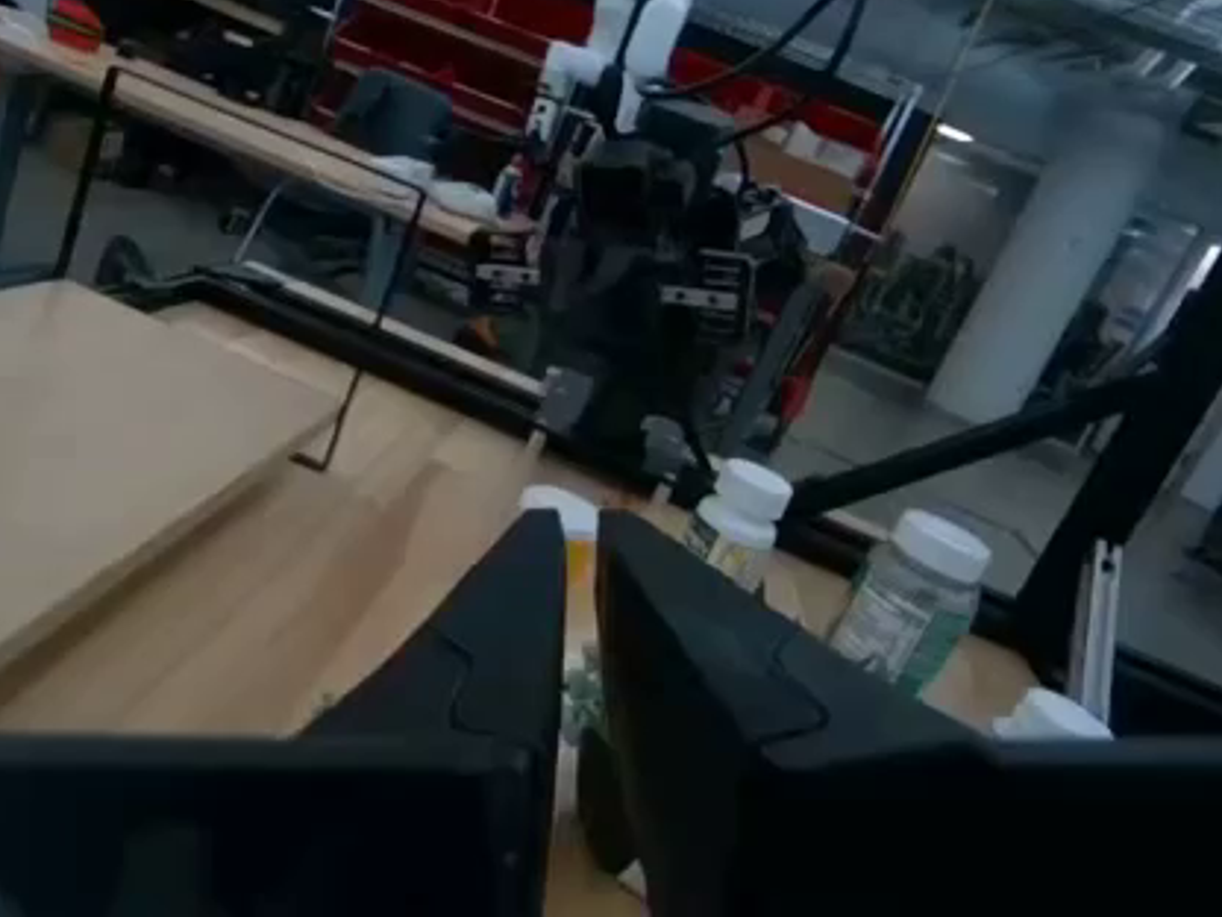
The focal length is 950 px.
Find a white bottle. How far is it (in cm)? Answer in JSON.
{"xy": [729, 533], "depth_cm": 57.1}
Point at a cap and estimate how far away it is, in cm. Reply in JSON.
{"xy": [926, 536], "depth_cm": 52.5}
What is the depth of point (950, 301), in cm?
479.1
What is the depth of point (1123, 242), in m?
4.518
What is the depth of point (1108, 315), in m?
4.562
